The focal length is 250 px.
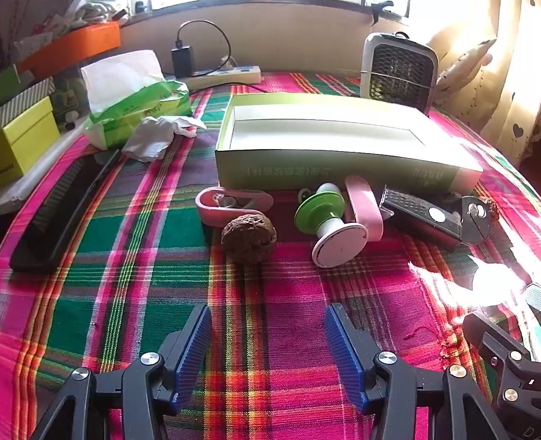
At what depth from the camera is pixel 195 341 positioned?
3.42 inches

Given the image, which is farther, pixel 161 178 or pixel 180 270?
pixel 161 178

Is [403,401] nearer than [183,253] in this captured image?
Yes

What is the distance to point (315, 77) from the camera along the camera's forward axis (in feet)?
1.663

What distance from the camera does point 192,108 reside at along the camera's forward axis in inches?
13.39

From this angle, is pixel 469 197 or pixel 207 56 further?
pixel 207 56

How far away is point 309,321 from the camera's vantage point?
0.119 metres

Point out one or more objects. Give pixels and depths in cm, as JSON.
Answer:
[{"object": "cloth", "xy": [268, 335], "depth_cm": 11.3}, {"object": "heater", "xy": [398, 70], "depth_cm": 28.6}, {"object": "open box", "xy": [333, 163], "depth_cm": 17.2}, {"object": "tissue pack", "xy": [133, 111], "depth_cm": 26.5}]

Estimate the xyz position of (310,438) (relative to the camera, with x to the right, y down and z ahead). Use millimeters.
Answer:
(18, 93, 77)

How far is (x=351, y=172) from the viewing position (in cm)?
17.8

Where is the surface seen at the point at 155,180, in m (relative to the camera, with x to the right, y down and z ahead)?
(-0.103, -0.037, 0.208)

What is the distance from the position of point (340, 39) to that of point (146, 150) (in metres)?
0.585

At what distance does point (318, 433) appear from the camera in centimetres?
7.8

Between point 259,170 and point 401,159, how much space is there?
0.107 meters

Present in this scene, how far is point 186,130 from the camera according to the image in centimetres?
24.7

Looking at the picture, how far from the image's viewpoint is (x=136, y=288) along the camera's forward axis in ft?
0.429

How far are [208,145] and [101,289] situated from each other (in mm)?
174

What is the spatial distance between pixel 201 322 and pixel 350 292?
8.1 centimetres
